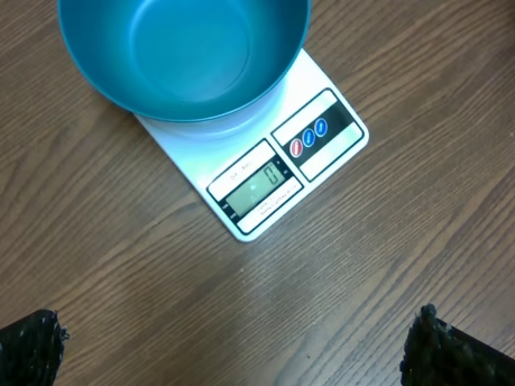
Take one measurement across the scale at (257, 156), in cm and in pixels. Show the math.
Physical size ≈ 15.1 cm
Opposite edges: (191, 182), (324, 73)
Apparent size = √((324 − 191)² + (182 − 73)²) = 172 px
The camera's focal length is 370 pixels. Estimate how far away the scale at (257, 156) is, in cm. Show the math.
Depth = focal length × physical size / apparent size = 370 × 15.1 / 172 = 32.5 cm
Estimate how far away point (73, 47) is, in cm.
23.5
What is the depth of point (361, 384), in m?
0.323
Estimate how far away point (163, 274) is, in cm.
32.5
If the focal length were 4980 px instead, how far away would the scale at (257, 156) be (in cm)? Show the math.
Depth = focal length × physical size / apparent size = 4980 × 15.1 / 172 = 437.2 cm
